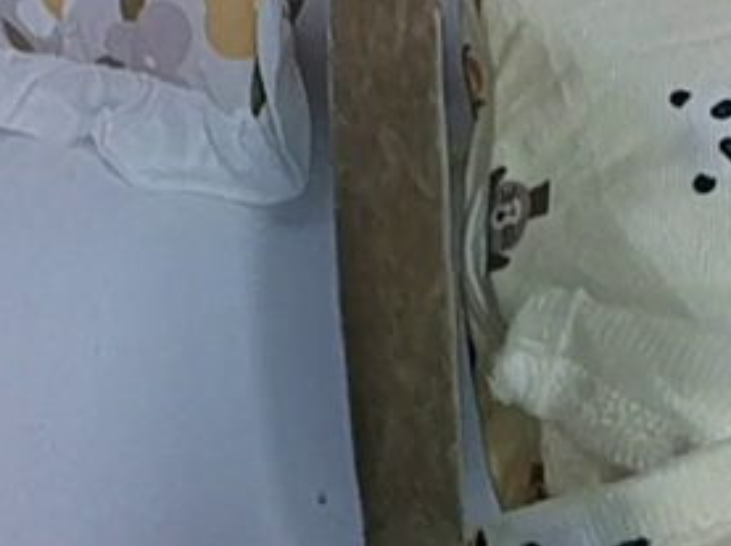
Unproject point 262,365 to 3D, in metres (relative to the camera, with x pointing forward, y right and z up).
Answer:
(0.369, -0.043, -0.038)

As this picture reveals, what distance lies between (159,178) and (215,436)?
14.4 centimetres

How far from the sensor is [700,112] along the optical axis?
0.187 m

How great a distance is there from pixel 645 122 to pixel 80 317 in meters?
0.284

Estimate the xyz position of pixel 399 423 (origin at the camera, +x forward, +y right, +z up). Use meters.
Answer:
(0.100, 0.004, -0.017)

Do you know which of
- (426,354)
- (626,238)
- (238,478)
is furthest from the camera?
(238,478)

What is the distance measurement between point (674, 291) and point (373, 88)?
9.5 centimetres

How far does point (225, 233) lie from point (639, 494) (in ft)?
1.029

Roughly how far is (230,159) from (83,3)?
0.120 m

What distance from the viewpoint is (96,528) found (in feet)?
1.103

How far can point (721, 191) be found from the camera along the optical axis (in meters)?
0.174

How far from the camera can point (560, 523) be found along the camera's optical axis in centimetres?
12.5

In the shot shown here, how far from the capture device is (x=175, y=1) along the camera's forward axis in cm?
41.7

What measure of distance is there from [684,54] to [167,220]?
282mm

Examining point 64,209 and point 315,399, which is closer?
point 315,399

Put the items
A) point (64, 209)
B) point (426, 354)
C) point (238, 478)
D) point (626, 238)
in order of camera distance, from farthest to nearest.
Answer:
point (64, 209) → point (238, 478) → point (626, 238) → point (426, 354)

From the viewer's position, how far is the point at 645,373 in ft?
0.501

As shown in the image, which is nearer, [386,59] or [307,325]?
[386,59]

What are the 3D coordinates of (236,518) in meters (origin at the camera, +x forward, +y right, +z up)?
(0.331, -0.051, -0.092)

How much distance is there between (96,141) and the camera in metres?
0.449

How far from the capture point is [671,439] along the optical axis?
144 millimetres

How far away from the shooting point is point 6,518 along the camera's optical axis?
0.342 metres
